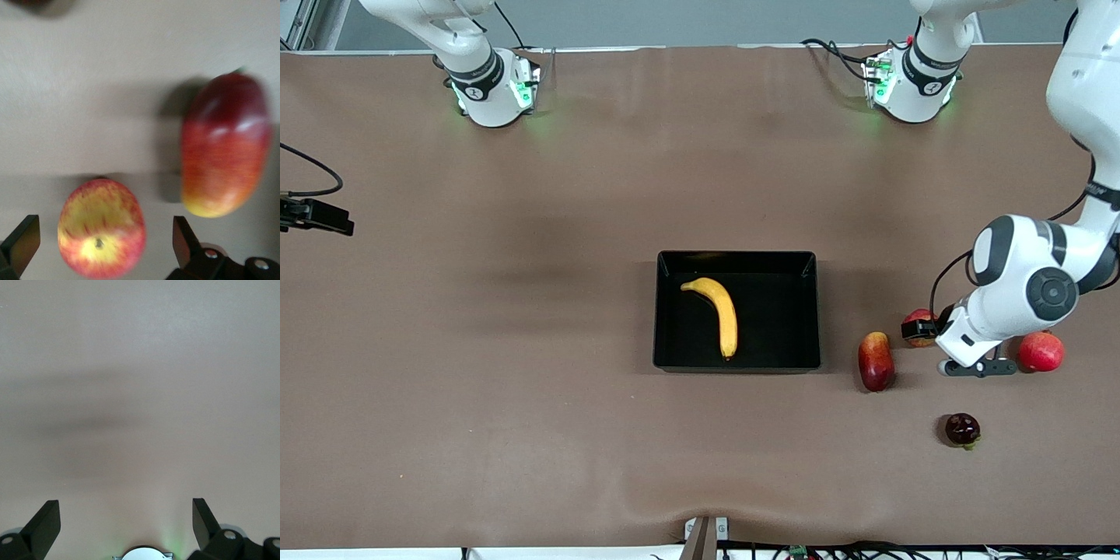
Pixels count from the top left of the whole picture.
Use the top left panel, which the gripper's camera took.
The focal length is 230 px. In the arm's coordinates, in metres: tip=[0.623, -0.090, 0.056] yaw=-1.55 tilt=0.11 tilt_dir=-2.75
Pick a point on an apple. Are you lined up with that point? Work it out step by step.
Apple: pixel (101, 227)
Spot straight below the gripper: (105, 227)
Gap right in the picture: about -0.003 m
Gap up in the picture: about 0.003 m
Picture right, in the arm's axes = (cos(yaw), sin(yaw)) = (cos(-1.55), sin(-1.55)) = (0.021, -1.000)
Picture up, in the arm's axes = (-sin(yaw), cos(yaw)) = (1.000, 0.021)
Move = gap right * picture right + gap up * picture up = -0.003 * (0.021, -1.000) + 0.003 * (1.000, 0.021) = (0.003, 0.003) m
Goal = tip + move = (0.623, -0.090) + (0.003, 0.003) = (0.626, -0.087) m
Distance to move = sqrt(0.003^2 + 0.003^2) = 0.004 m
Lined up (within 0.02 m)? 0.004 < 0.02, so yes
